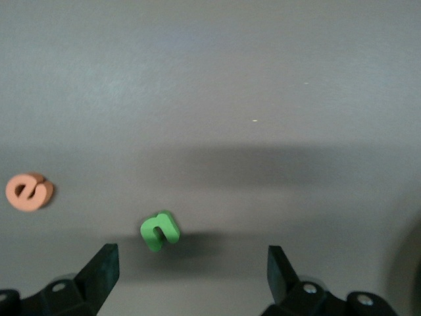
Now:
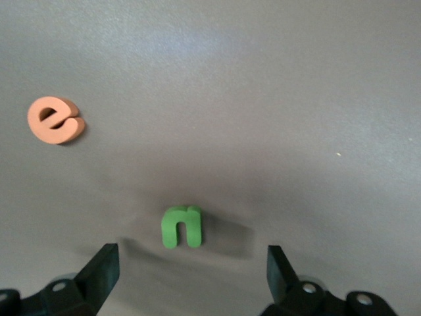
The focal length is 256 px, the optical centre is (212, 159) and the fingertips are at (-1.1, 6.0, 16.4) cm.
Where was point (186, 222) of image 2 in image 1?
[160, 225]
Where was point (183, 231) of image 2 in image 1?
[161, 233]
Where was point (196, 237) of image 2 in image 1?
[173, 235]
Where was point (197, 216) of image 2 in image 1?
[166, 218]
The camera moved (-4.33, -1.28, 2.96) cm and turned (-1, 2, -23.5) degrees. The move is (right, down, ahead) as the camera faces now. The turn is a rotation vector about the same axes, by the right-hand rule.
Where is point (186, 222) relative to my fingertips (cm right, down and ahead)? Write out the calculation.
In image 1: (160, 225)
Lens distortion: small
Without the rotation = (160, 225) rotated by (1, -2, 23.5) degrees = (130, 193)
Shift in x = 130 − 186 = -56 px
Pixels from centre = 130 − 212 = -82 px
Depth = (focal length × move right − pixels from centre × move ahead) ÷ shift = (256 × (-4.33) − (-82) × 2.96) ÷ (-56) = (-1108.48 − (-242.72)) ÷ (-56) = -865.76 ÷ (-56) = 15.5 cm
Right of the camera = (x − centre x) × depth ÷ focal length = (186 − 212) × 15.5 ÷ 256 = -1.6 cm
Down from the camera = (y − centre y) × depth ÷ focal length = (222 − 159) × 15.5 ÷ 256 = 3.8 cm
From the fingertips = (right, down, depth) − fingertips = (-1.6, 3.8, 15.5) − (-1.1, 6.0, 16.4) = (-0.5, -2.2, -0.9) cm
Between the fingers? no
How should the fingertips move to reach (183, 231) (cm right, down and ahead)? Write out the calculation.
In image 1: (161, 233)
Lens distortion: small
Without the rotation = (161, 233) rotated by (1, -2, 23.5) degrees = (128, 201)
Shift in x = 128 − 183 = -55 px
Pixels from centre = 128 − 212 = -84 px
Depth = (focal length × move right − pixels from centre × move ahead) ÷ shift = (256 × (-4.33) − (-84) × 2.96) ÷ (-55) = (-1108.48 − (-248.64)) ÷ (-55) = -859.84 ÷ (-55) = 15.6 cm
Right of the camera = (x − centre x) × depth ÷ focal length = (183 − 212) × 15.6 ÷ 256 = -1.8 cm
Down from the camera = (y − centre y) × depth ÷ focal length = (231 − 159) × 15.6 ÷ 256 = 4.4 cm
From the fingertips = (right, down, depth) − fingertips = (-1.8, 4.4, 15.6) − (-1.1, 6.0, 16.4) = (-0.7, -1.6, -0.8) cm
Between the fingers? maybe
